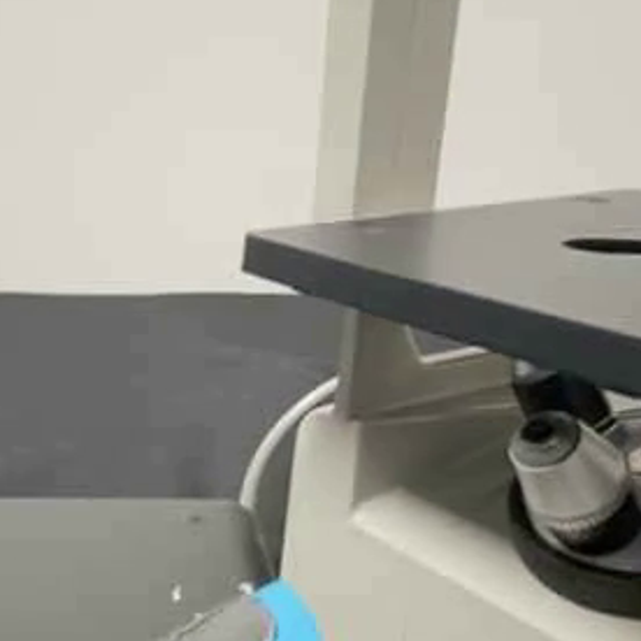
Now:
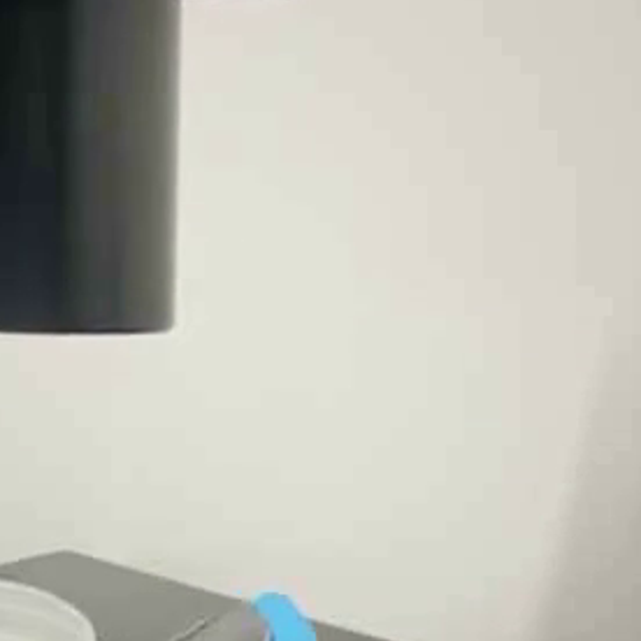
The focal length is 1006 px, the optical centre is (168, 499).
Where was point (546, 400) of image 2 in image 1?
out of view
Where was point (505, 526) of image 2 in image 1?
out of view
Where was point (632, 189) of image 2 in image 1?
out of view
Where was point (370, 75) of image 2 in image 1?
out of view
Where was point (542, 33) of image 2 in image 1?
out of view
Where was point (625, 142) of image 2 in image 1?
out of view
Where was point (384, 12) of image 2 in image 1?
out of view
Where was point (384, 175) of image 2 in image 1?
out of view
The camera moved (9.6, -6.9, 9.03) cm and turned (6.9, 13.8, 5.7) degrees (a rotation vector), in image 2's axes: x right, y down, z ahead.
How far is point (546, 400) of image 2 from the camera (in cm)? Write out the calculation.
Match in image 1: out of view, so can't triangulate
Estimated depth ≈ 42.1 cm
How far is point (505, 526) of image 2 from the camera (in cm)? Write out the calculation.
Match in image 1: out of view, so can't triangulate
Estimated depth ≈ 44.3 cm
